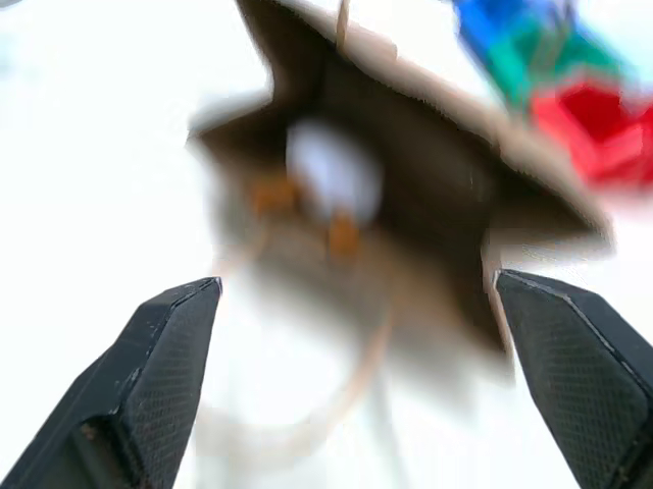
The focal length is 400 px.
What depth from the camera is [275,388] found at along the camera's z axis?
20.3 cm

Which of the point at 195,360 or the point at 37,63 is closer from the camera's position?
the point at 195,360

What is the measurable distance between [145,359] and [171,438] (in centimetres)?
1.7

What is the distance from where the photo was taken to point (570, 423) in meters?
0.071

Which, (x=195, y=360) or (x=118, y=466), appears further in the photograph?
(x=195, y=360)

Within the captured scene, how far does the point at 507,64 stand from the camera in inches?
18.78

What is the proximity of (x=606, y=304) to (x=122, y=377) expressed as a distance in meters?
0.084

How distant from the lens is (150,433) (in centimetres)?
6.4

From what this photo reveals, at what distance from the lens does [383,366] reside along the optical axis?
0.224 meters

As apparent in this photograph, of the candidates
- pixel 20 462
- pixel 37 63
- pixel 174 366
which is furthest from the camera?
pixel 37 63

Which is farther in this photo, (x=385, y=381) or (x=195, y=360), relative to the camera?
(x=385, y=381)

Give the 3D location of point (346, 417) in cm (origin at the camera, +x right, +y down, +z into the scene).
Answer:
(1.3, 8.8, 20.3)

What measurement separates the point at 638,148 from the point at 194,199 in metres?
0.387

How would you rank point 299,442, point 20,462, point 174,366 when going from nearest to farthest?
point 20,462 < point 174,366 < point 299,442

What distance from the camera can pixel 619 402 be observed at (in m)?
0.060

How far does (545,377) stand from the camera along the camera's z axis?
0.262 ft

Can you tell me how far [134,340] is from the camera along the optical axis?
6.7 cm

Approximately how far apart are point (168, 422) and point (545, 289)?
7.7 centimetres

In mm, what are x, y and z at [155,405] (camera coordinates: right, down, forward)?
(-27, 27, 66)

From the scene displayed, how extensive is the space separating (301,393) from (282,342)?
0.096ft

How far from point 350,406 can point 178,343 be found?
153 millimetres

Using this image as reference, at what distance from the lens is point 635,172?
1.303ft

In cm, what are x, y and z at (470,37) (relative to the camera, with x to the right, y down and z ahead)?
(19.3, -26.7, 51.1)
